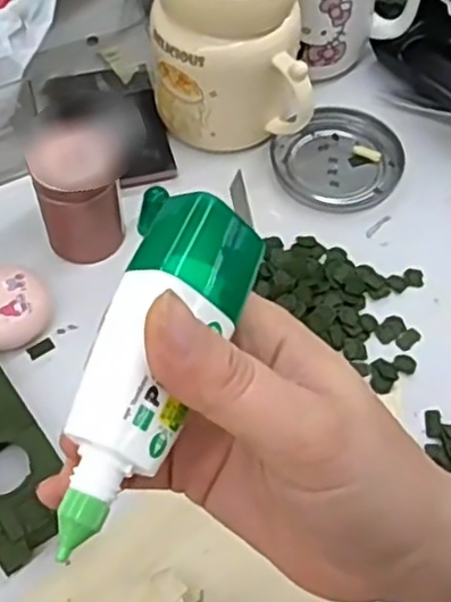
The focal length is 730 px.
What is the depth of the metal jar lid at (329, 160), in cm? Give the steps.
Edge pixels: (270, 159), (405, 159)
Physical size ≈ 8.4 cm
Apparent size = 405 - 270 = 135 px
Depth = focal length * physical size / apparent size = 730 * 8.4 / 135 = 45.4 cm
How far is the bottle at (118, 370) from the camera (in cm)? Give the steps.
Edge pixels: (189, 191), (63, 563)
Physical size ≈ 10.2 cm
Apparent size = sqrt((189 - 63)^2 + (563 - 191)^2) = 393 px
Depth = focal length * physical size / apparent size = 730 * 10.2 / 393 = 18.9 cm
